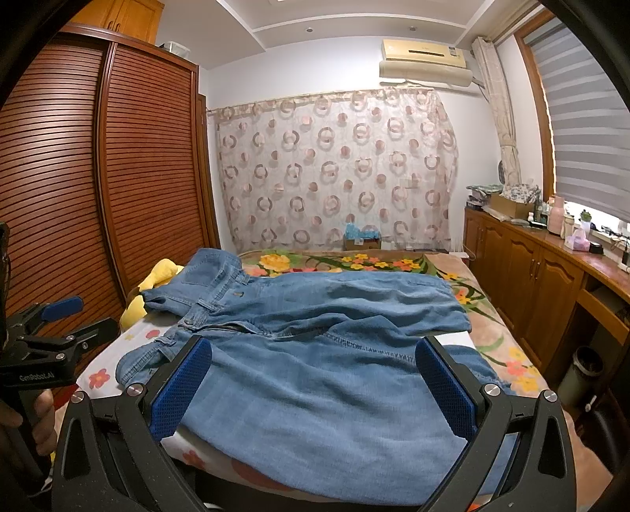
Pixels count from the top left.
What's the z-distance of the surface at x=376, y=187 from the camera? -> 6.8 feet
What's the z-distance of the surface at x=176, y=229 from the camera? -> 4.1 feet
What's the z-distance of the surface at x=208, y=88 from the camera? -> 6.6 feet
What's the z-distance of the surface at x=352, y=185 from the camera? -> 6.9 feet
What's the z-distance of the surface at x=240, y=115 from the camera? -> 6.7 feet
What's the z-distance of the surface at x=358, y=240 from the camera? -> 6.8 feet
What is the distance between the camera and the surface at x=232, y=82? -> 6.4 feet
